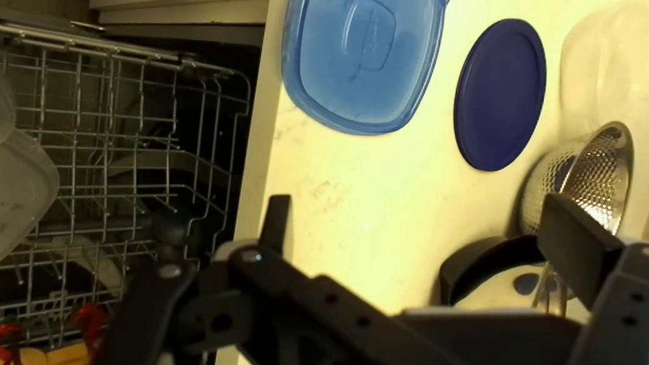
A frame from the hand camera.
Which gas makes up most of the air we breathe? Nitrogen
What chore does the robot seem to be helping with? Loading or unloading a dishwasher
Let me know the depth of the round dark-blue lid near 500,94. About 542 millimetres.
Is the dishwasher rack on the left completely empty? No, there are some items in the rack.
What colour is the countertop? Pale cream or yellowish
